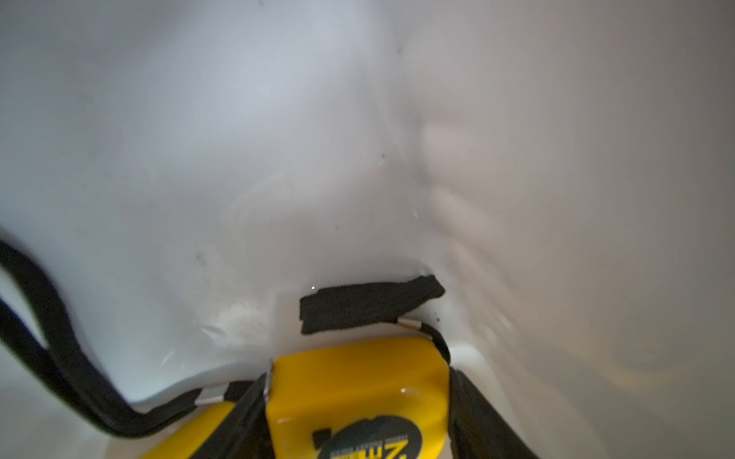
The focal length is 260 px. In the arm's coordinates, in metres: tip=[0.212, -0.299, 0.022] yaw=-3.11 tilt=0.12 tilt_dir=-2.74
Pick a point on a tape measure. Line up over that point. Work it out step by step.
Tape measure: at (358, 392)
Where the gripper would land: (363, 385)
Gap right in the picture ≈ -0.004 m
Gap up in the picture ≈ 0.013 m, ignoring height (the point only appears below the landing spot because of the viewpoint)
Picture right, in the arm's axes = (cos(yaw), sin(yaw)) = (cos(-3.11), sin(-3.11)) = (-1.000, -0.032)
Picture up, in the arm's axes = (-sin(yaw), cos(yaw)) = (0.032, -1.000)
Move = gap right × picture right + gap up × picture up = -0.004 × (-1.000, -0.032) + 0.013 × (0.032, -1.000) = (0.004, -0.013) m
Goal = tip + move = (0.212, -0.299) + (0.004, -0.013) = (0.216, -0.312) m
Distance to move = √(0.004² + (-0.013)²) = 0.014 m
Lined up before moving (within 0.02 m)? 0.014 < 0.02, so yes
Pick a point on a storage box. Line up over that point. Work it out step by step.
Storage box: at (279, 159)
Where the gripper would land: (363, 385)
Gap right in the picture ≈ -0.022 m
Gap up in the picture ≈ 0.075 m
Picture right, in the arm's axes = (cos(yaw), sin(yaw)) = (cos(-3.11), sin(-3.11)) = (-1.000, -0.032)
Picture up, in the arm's axes = (-sin(yaw), cos(yaw)) = (0.032, -1.000)
Move = gap right × picture right + gap up × picture up = -0.022 × (-1.000, -0.032) + 0.075 × (0.032, -1.000) = (0.024, -0.074) m
Goal = tip + move = (0.212, -0.299) + (0.024, -0.074) = (0.236, -0.373) m
Distance to move = √(0.024² + (-0.074)²) = 0.078 m
Lined up before moving (within 0.02 m)? 0.078 ≥ 0.02, so no
